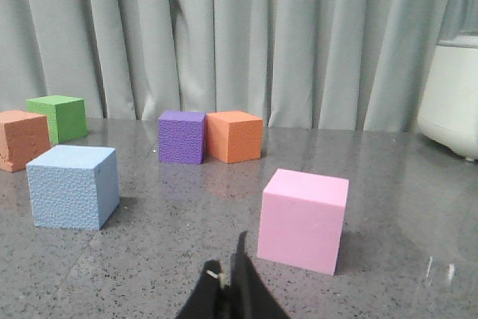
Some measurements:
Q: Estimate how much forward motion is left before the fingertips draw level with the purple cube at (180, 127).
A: 420 millimeters ahead.
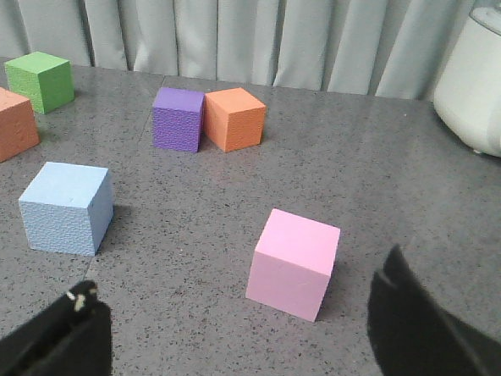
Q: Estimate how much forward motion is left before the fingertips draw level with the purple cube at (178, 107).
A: 426 millimeters ahead.
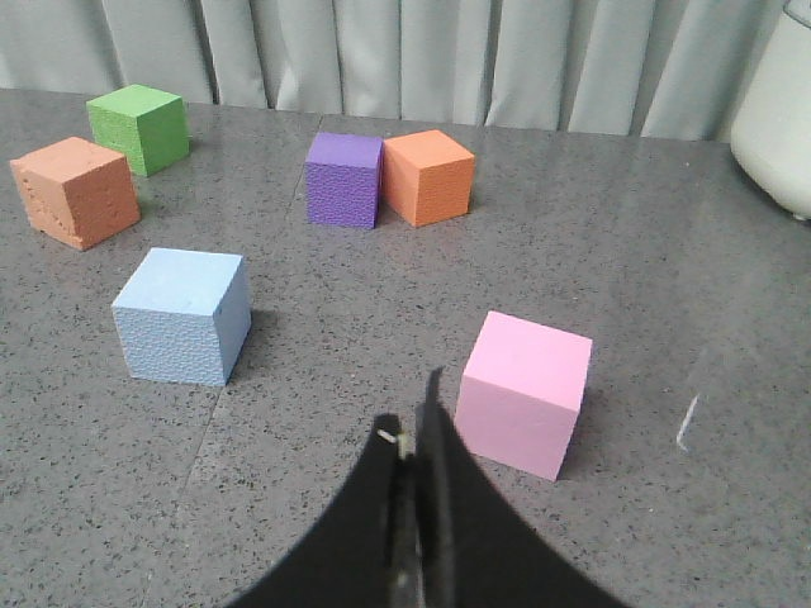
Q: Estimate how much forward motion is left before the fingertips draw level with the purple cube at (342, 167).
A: 423 millimeters ahead.
